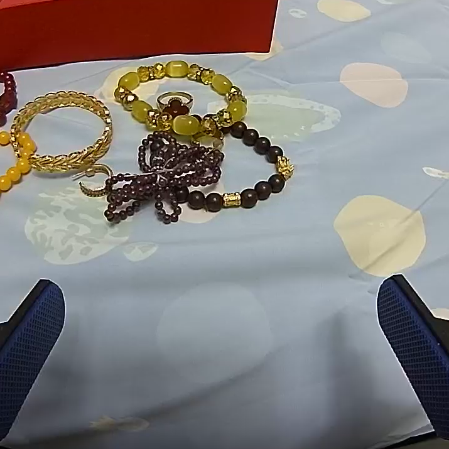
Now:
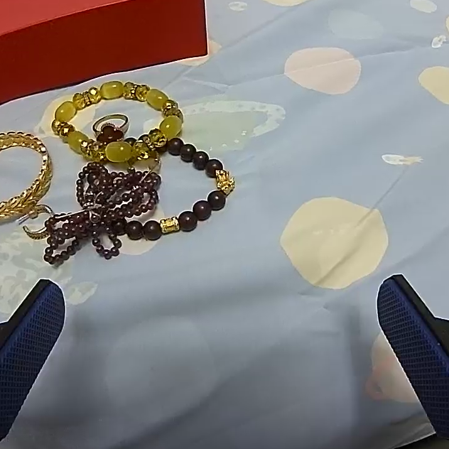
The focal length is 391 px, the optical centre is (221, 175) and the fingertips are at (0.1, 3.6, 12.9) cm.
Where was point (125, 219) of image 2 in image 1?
[187, 188]
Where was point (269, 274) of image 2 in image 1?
[324, 253]
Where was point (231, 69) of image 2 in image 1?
[292, 69]
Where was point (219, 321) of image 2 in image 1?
[276, 292]
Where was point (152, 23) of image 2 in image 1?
[220, 14]
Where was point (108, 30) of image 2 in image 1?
[174, 13]
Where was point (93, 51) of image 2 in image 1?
[157, 30]
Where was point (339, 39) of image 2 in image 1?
[390, 59]
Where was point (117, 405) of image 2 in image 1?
[168, 365]
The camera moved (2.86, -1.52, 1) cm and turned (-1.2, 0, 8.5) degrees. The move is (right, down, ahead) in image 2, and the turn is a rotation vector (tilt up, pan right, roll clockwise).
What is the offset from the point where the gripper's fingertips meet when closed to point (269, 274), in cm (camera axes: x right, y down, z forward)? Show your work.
In image 1: (324, 253)
Lens distortion: small
Corrected for the turn = (324, 253) rotated by (1.2, 0, -8.5) degrees = (333, 229)
Disparity in x = 333 − 269 = 64 px
Pixels from centre = 333 − 221 = 112 px
Depth = (focal length × move right − pixels from centre × move ahead) / disparity = (391 × 2.86 − 112 × 1) / 64 = (1118.26 − 112) / 64 = 1006.26 / 64 = 15.7 cm
Right of the camera = (x − centre x) × depth / focal length = (269 − 221) × 15.7 / 391 = 1.9 cm
Down from the camera = (y − centre y) × depth / focal length = (274 − 175) × 15.7 / 391 = 4.0 cm
Offset = (right, down, depth) − fingertips = (1.9, 4.0, 15.7) − (0.1, 3.6, 12.9) = (1.8, 0.4, 2.8) cm
If I closed now, would that point be between the fingertips? no
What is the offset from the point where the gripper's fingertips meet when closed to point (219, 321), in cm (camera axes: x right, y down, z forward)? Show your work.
In image 1: (276, 292)
Lens distortion: small
Corrected for the turn = (276, 292) rotated by (1.2, 0, -8.5) degrees = (292, 274)
Disparity in x = 292 − 219 = 73 px
Pixels from centre = 292 − 221 = 71 px
Depth = (focal length × move right − pixels from centre × move ahead) / disparity = (391 × 2.86 − 71 × 1) / 73 = (1118.26 − 71) / 73 = 1047.26 / 73 = 14.3 cm
Right of the camera ≈ -0.1 cm
Down from the camera ≈ 5.6 cm
Offset = (right, down, depth) − fingertips = (-0.1, 5.6, 14.3) − (0.1, 3.6, 12.9) = (-0.2, 2.0, 1.4) cm
If I closed now, would that point be between the fingertips? no
